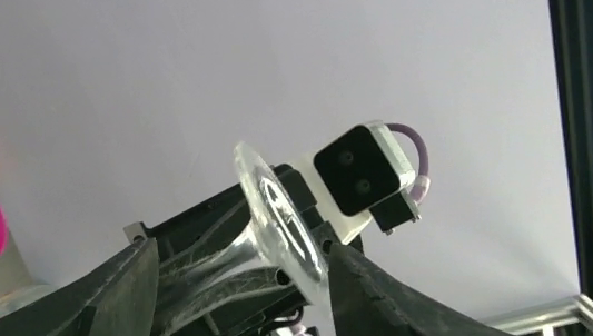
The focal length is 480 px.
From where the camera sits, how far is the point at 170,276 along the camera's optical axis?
171mm

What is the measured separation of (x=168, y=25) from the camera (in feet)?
2.400

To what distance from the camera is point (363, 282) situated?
4.08 inches

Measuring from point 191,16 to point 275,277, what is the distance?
60.8cm

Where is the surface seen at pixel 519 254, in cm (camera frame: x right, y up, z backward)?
(39.4, -15.5, -89.0)

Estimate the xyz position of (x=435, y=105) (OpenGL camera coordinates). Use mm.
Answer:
(222, 101, -805)

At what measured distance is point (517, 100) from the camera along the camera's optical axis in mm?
816

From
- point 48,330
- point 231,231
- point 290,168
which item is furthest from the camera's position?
point 290,168

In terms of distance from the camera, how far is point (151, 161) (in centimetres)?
78.3

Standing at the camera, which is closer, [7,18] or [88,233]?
[7,18]

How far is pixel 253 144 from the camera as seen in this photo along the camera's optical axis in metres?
0.792

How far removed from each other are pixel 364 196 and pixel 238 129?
0.539m

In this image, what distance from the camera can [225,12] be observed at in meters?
0.736

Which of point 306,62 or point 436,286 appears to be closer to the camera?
point 306,62

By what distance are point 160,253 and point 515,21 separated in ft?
2.428

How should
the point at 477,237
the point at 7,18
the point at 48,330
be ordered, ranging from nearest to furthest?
the point at 48,330
the point at 7,18
the point at 477,237

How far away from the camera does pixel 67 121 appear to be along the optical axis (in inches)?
29.62

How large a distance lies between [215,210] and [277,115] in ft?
1.803

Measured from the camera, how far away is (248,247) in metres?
0.206

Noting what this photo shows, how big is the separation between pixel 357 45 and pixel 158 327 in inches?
26.36

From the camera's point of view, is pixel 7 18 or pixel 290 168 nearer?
pixel 290 168

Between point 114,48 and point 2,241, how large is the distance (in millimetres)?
374

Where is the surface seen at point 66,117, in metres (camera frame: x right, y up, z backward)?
(-0.375, 0.083, -0.751)
